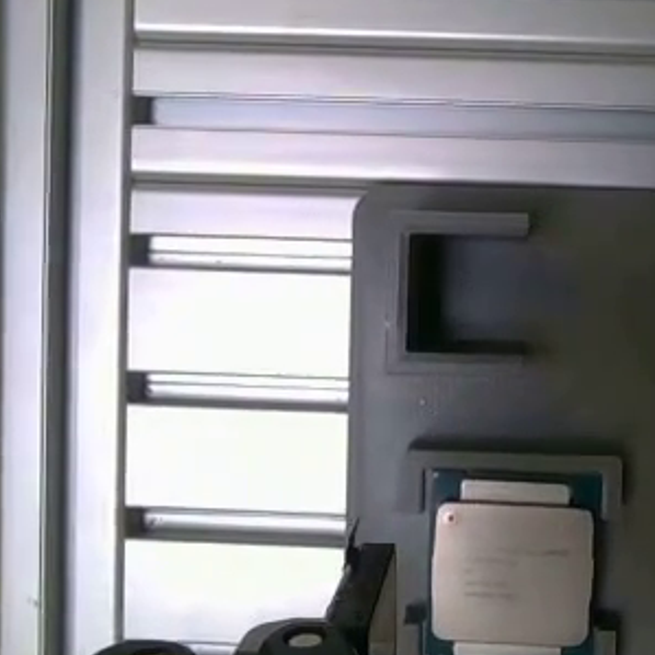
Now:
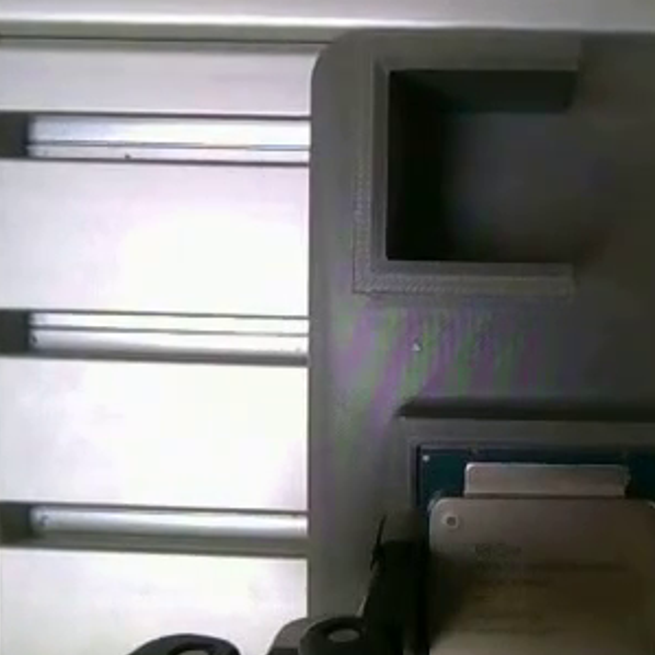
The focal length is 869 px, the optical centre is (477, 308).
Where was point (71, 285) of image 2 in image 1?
[181, 354]
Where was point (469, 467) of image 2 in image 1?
[464, 483]
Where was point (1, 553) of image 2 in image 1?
[127, 543]
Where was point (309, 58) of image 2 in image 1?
[351, 200]
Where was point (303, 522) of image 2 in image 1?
[342, 522]
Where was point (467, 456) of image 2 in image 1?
[463, 475]
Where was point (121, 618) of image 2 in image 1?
[212, 591]
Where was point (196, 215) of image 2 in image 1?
[270, 307]
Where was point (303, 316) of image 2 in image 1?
[345, 378]
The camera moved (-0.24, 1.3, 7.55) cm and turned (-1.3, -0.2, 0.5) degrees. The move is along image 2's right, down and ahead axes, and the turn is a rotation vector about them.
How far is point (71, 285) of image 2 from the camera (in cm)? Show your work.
Same point in image 1: (181, 354)
Lens distortion: small
Without the rotation = (181, 354) rotated by (1.3, 0.2, -0.5) degrees = (185, 337)
Disparity in x = 185 − 71 = 114 px
Pixels from centre = 185 − 477 = -292 px
Depth = (focal length × move right − pixels from centre × move ahead) / disparity = (869 × (-0.24) − (-292) × 7.55) / 114 = (-208.56 − (-2204.6)) / 114 = 1996.04 / 114 = 17.5 cm
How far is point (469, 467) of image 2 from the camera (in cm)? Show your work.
Same point in image 1: (464, 483)
Lens distortion: small
Without the rotation = (464, 483) rotated by (1.3, 0.2, -0.5) degrees = (469, 463)
Disparity in y = 463 − 467 = -4 px, too small to triangulate
Depth by eye ≈ 15.7 cm
